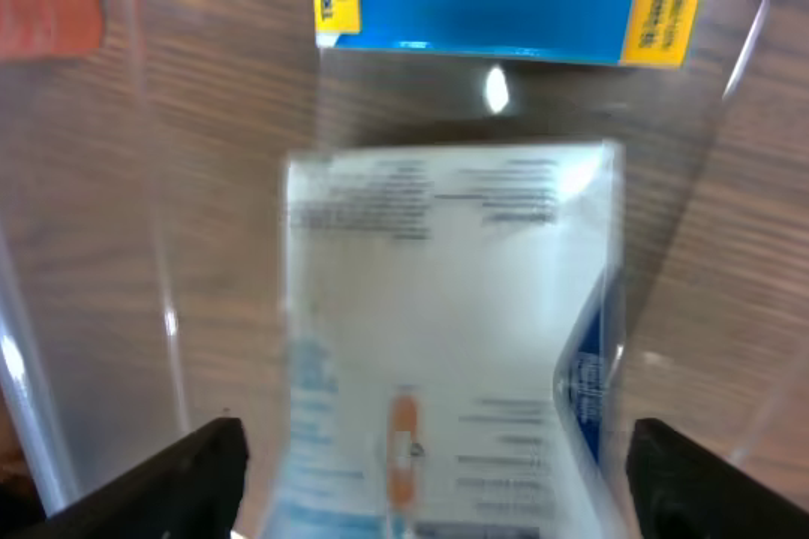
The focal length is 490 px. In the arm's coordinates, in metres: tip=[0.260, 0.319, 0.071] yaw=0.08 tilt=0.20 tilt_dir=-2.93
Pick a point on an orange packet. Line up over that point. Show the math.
Orange packet: at (6, 29)
Going straight down, the gripper lands at: (451, 364)
Error right in the image ≈ -0.136 m
Error up in the image ≈ 0.073 m
Image right, in the arm's axes = (cos(yaw), sin(yaw)) = (cos(0.08), sin(0.08)) = (0.997, 0.080)
Image up, in the arm's axes = (-sin(yaw), cos(yaw)) = (-0.080, 0.997)
Move = error right · image right + error up · image up = -0.136 · (0.997, 0.080) + 0.073 · (-0.080, 0.997) = (-0.141, 0.062) m
Goal = tip + move = (0.260, 0.319) + (-0.141, 0.062) = (0.119, 0.381) m
Distance to move = √((-0.141)² + 0.062²) = 0.154 m
Already lined up (within 0.02 m)? 0.154 ≥ 0.02, so no
